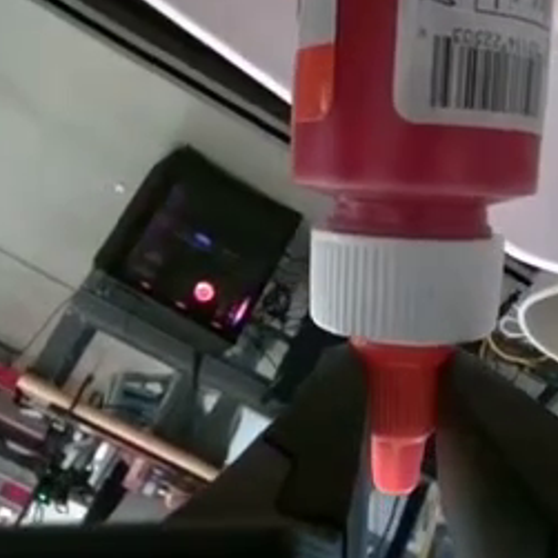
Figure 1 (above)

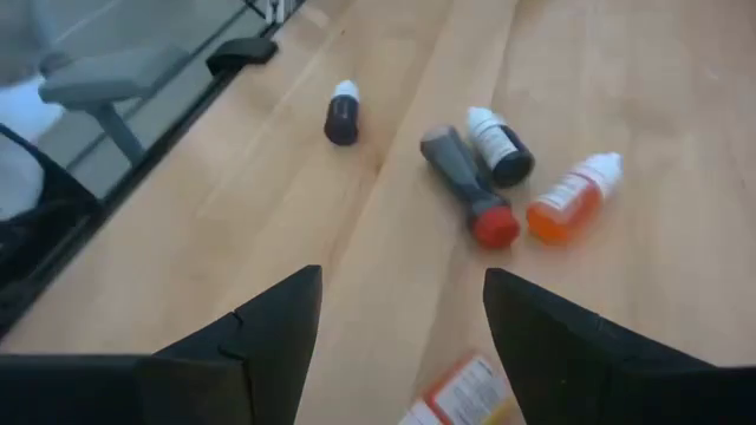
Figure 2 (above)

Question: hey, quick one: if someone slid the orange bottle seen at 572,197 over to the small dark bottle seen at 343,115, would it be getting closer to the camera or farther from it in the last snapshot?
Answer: farther

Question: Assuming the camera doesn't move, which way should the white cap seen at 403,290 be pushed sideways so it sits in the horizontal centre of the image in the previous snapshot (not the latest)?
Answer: left

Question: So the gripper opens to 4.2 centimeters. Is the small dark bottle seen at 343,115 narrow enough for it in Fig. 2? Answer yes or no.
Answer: yes

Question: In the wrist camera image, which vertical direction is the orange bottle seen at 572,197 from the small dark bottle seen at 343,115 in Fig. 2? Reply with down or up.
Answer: down

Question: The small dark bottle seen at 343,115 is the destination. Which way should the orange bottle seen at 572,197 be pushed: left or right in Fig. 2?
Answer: left

